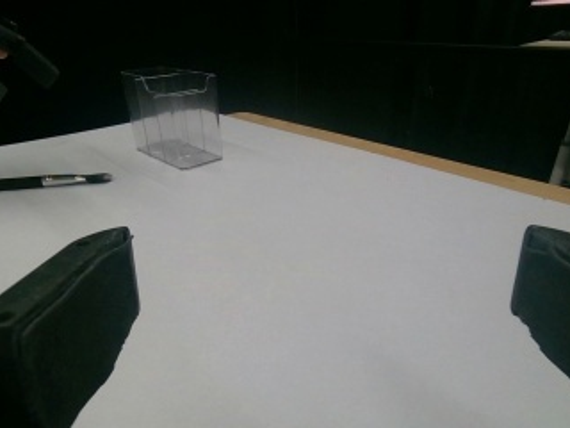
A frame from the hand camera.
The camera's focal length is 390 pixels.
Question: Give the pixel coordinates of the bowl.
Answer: No bowl in view, so I can't say.

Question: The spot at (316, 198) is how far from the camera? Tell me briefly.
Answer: Roughly 37.8 centimetres.

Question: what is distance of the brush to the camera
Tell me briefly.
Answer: Roughly 41.3 centimetres from the viewpoint.

